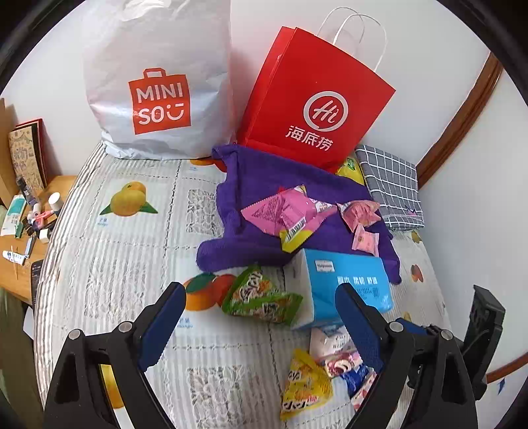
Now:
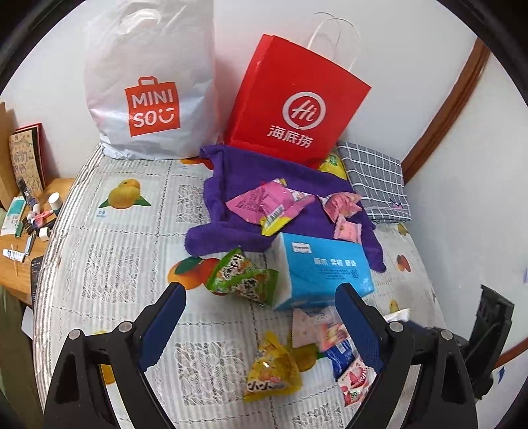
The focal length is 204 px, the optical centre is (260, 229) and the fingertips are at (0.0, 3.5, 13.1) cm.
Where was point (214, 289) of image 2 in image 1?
[229, 310]
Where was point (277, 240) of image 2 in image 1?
[298, 257]
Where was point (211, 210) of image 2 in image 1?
[225, 219]
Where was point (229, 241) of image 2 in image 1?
[245, 256]
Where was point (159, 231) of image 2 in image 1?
[167, 243]
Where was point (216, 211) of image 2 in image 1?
[230, 221]
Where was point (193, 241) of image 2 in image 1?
[206, 256]
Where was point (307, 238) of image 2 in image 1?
[330, 254]
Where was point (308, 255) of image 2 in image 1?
[331, 275]
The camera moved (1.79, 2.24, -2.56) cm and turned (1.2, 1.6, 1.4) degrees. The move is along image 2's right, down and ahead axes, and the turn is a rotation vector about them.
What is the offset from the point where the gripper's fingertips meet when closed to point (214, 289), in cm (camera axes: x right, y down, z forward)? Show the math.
In image 1: (229, 310)
Lens distortion: too large to triangulate
Depth by eye: about 22.8 cm
Right of the camera: about -5.5 cm
Down from the camera: about 7.0 cm
Offset = (right, down, depth) - fingertips = (-5.5, 7.0, 22.8) - (0.0, 3.5, 13.1) = (-5.5, 3.5, 9.7) cm
Would the fingertips close on that exact spot? no
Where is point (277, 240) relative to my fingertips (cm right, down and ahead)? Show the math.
In image 1: (298, 257)
Lens distortion: small
Corrected for the turn = (298, 257) rotated by (-1.2, -1.6, -1.4) degrees = (293, 260)
Disparity in y = 260 - 240 = 20 px
Pixels from centre = 260 - 229 = 31 px
Depth = (focal length * move down - pixels from centre * move ahead) / disparity = (204 * 2.24 - 31 * (-2.56)) / 20 = (456.96 - (-79.36)) / 20 = 536.32 / 20 = 26.8 cm
Right of the camera = (x - centre x) * depth / focal length = (277 - 260) * 26.8 / 204 = 2.2 cm
Down from the camera = (y - centre y) * depth / focal length = (240 - 229) * 26.8 / 204 = 1.4 cm
Offset = (right, down, depth) - fingertips = (2.2, 1.4, 26.8) - (0.0, 3.5, 13.1) = (2.2, -2.1, 13.7) cm
Would the fingertips close on that exact spot? no
